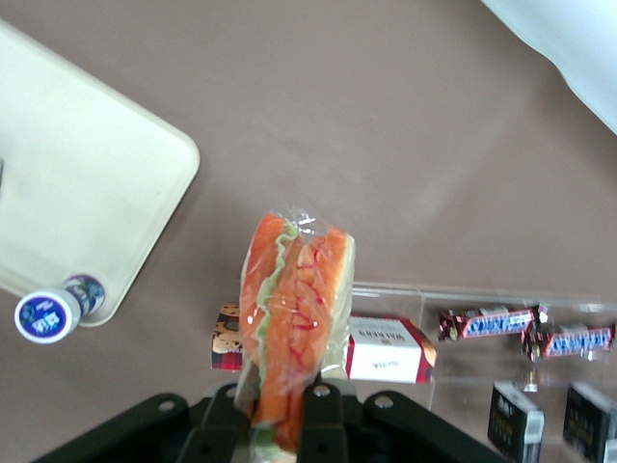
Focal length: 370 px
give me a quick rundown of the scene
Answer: A plastic-wrapped sandwich is up close at the black gripper, above a greyish-brown surface. Behind it to the right is a clear organizer with candy bars and small boxes. A pale tray and a small bottle lying on its side are on the left.
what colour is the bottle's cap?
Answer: It's white with a blue circle on top.
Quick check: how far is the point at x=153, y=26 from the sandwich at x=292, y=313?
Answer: 439 millimetres
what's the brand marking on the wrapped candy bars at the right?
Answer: Snickers lettering
